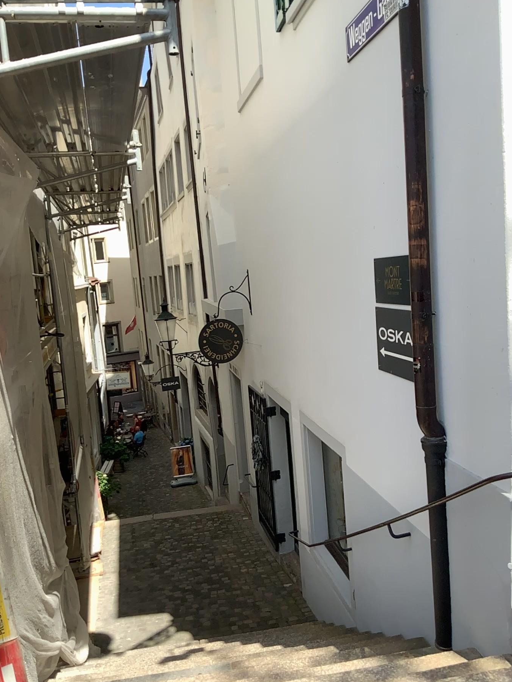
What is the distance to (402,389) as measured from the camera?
11.7 feet

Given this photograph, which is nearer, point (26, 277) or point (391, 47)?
point (391, 47)

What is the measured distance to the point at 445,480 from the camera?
309 cm

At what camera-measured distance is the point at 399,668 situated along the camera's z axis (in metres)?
2.69

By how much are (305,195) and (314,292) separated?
0.77 m

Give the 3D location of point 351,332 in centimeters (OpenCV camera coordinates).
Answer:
(67, -6, 424)

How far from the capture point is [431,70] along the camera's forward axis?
283 cm

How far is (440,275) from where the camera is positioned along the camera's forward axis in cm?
296

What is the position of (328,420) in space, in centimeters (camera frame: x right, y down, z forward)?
(59, 64, 489)

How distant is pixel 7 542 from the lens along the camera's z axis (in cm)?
274

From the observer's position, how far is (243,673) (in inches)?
128

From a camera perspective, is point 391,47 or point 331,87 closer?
point 391,47

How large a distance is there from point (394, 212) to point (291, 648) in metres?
2.78

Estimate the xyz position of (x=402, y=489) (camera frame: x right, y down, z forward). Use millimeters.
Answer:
(900, 907, 3712)

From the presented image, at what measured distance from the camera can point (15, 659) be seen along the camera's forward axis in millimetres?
2714

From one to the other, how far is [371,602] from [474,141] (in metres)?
3.33

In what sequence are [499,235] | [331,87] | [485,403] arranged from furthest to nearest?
1. [331,87]
2. [485,403]
3. [499,235]

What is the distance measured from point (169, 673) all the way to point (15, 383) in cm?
197

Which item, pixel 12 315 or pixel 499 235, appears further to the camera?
pixel 12 315

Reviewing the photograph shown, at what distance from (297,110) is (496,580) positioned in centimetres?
372

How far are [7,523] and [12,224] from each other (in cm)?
199

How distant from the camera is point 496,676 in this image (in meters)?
2.25

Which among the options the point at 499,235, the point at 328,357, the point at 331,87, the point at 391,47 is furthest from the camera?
the point at 328,357
